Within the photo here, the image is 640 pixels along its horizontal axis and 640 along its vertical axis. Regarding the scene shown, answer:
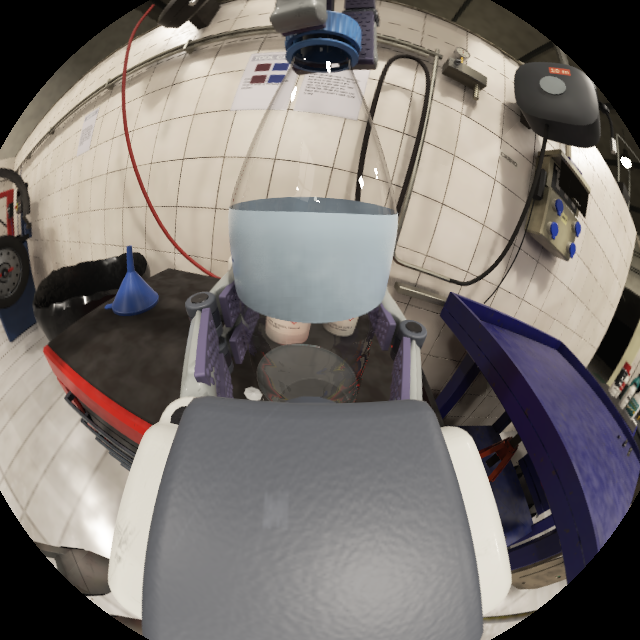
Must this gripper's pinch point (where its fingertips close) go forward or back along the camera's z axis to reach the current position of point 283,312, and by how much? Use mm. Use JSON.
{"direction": "back", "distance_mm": 54}

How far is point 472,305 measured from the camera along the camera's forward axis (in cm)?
65.7

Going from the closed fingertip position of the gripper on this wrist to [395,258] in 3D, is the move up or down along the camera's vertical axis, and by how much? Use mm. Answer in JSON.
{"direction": "up", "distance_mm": 189}

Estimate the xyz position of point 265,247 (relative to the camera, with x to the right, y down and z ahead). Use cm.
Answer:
(-1.7, -2.3, 6.6)

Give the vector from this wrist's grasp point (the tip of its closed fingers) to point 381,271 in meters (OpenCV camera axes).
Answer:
(0.029, -0.008, -0.052)

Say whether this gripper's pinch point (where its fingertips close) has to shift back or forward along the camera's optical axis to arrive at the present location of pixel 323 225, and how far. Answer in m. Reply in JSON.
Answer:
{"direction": "back", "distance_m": 0.072}

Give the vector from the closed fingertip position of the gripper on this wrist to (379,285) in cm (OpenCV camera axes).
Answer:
(3.0, -0.3, -4.8)

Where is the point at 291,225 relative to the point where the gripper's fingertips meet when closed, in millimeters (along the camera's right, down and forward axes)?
(-3, -17, -72)

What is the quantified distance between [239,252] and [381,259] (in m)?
0.052

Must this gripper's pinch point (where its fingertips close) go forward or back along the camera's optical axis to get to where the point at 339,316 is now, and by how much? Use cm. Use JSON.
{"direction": "back", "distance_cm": 5.2}

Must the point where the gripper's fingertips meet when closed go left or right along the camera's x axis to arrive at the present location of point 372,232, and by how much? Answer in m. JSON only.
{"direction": "right", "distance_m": 0.023}

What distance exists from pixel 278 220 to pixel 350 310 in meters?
0.041

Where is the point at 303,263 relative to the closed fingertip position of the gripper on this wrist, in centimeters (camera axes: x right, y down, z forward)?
(0.1, -0.7, -6.6)

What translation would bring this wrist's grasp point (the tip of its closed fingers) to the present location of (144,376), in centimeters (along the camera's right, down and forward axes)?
(-23.1, 8.7, 8.9)

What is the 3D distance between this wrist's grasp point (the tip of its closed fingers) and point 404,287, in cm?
64.9

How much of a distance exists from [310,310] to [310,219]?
0.031 m

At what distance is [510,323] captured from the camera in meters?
0.671

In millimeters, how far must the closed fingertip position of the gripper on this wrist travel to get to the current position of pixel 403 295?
719

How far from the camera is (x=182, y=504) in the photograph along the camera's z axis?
12 mm

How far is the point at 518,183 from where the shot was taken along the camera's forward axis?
48.6cm
